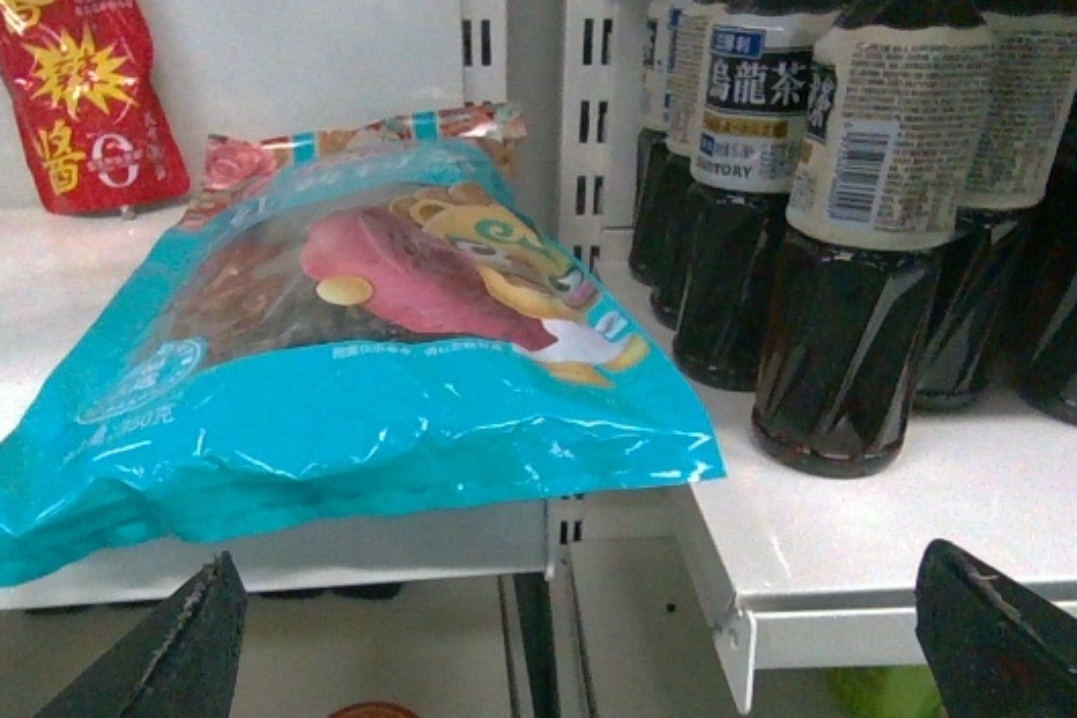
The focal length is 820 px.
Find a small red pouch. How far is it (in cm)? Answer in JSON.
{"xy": [56, 5], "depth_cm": 47.3}
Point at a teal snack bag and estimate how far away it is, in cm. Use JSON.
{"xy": [353, 341], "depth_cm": 25.4}
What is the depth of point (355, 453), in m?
0.225
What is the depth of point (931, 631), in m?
0.098
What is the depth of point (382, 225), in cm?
32.4
